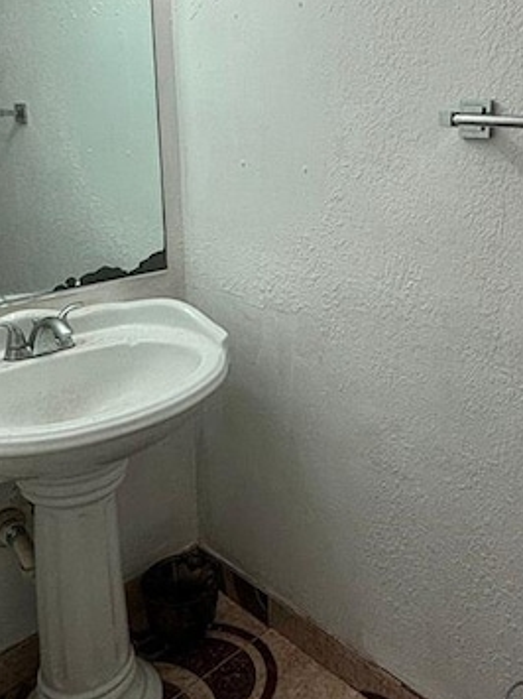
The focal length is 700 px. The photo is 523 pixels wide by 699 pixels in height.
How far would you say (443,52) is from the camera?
42.9 inches

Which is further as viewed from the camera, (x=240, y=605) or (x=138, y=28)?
(x=240, y=605)

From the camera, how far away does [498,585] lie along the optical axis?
4.29 ft

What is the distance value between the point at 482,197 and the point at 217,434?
3.32 ft

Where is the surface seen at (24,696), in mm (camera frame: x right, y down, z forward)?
(-508, 748, 1785)

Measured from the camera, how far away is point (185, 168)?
1.71 meters

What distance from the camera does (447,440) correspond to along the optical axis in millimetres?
1310

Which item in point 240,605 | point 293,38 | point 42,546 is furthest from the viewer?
point 240,605

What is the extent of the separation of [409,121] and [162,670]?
1.39 m

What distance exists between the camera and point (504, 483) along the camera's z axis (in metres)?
1.24

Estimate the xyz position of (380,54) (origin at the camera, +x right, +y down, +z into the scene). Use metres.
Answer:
(0.22, -0.54, 1.18)

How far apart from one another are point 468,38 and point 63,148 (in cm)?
93

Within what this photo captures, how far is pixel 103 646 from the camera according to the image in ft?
5.33

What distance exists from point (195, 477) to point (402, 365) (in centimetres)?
84

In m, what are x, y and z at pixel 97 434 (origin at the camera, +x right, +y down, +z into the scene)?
(-0.26, 0.12, 1.22)

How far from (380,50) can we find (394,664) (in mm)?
1271

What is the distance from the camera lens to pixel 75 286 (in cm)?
165

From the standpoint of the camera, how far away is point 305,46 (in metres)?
1.30

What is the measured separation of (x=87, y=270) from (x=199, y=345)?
33cm

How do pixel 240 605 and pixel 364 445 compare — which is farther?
pixel 240 605

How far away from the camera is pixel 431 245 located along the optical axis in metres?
1.22

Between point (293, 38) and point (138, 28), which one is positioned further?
point (138, 28)

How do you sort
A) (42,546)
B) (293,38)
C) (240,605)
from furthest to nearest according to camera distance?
(240,605) → (42,546) → (293,38)
